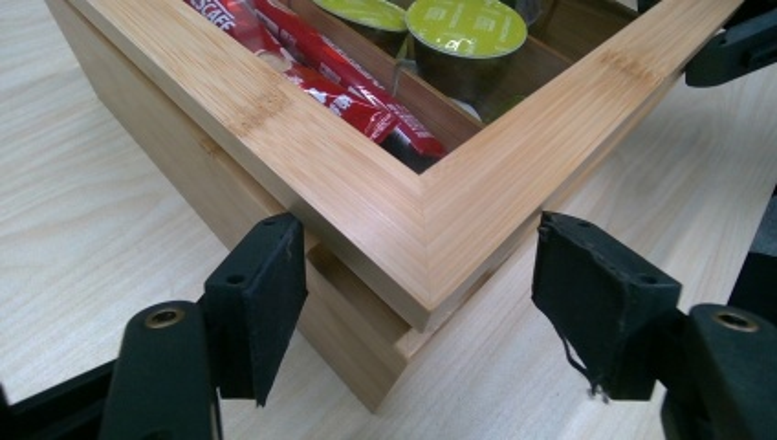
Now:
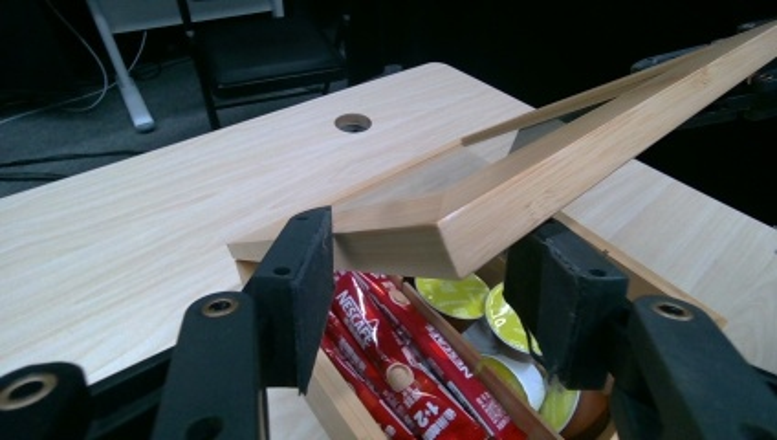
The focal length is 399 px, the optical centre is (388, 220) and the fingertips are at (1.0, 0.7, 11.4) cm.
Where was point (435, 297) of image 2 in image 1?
[334, 5]
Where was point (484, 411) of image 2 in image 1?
[398, 116]
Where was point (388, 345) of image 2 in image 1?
[256, 36]
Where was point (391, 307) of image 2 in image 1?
[268, 9]
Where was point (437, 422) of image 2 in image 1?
[332, 101]
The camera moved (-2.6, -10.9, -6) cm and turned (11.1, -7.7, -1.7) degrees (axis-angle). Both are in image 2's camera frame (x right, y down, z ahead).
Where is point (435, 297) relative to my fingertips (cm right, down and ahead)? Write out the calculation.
Match in image 1: (334, 5)
Lens distortion: small
Corrected for the turn = (334, 5) rotated by (-11.1, 7.7, 1.7) degrees = (395, 97)
Parallax in y = 97 - 297 = -200 px
Pixels from centre = 97 - 220 = -123 px
Depth = (focal length * move down - pixels from centre * move ahead) / parallax = (399 * (-10.9) - (-123) * (-6)) / (-200) = (-4349.1 - 738) / (-200) = -5087.1 / (-200) = 25.4 cm
Right of the camera = (x - centre x) * depth / focal length = (435 - 388) * 25.4 / 399 = 3.0 cm
Down from the camera = (y - centre y) * depth / focal length = (297 - 220) * 25.4 / 399 = 4.9 cm
Offset = (right, down, depth) - fingertips = (3.0, 4.9, 25.4) - (1.0, 0.7, 11.4) = (2.0, 4.2, 14.0) cm
Is that point where the fingertips would close? no
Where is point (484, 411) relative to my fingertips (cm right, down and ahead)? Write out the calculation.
Match in image 1: (398, 116)
Lens distortion: small
Corrected for the turn = (398, 116) rotated by (-11.1, 7.7, 1.7) degrees = (453, 196)
Parallax in y = 196 - 411 = -215 px
Pixels from centre = 196 - 220 = -24 px
Depth = (focal length * move down - pixels from centre * move ahead) / parallax = (399 * (-10.9) - (-24) * (-6)) / (-215) = (-4349.1 - 144) / (-215) = -4493.1 / (-215) = 20.9 cm
Right of the camera = (x - centre x) * depth / focal length = (484 - 388) * 20.9 / 399 = 5.0 cm
Down from the camera = (y - centre y) * depth / focal length = (411 - 220) * 20.9 / 399 = 10.0 cm
Offset = (right, down, depth) - fingertips = (5.0, 10.0, 20.9) - (1.0, 0.7, 11.4) = (4.0, 9.3, 9.5) cm
Is that point where the fingertips would close? no
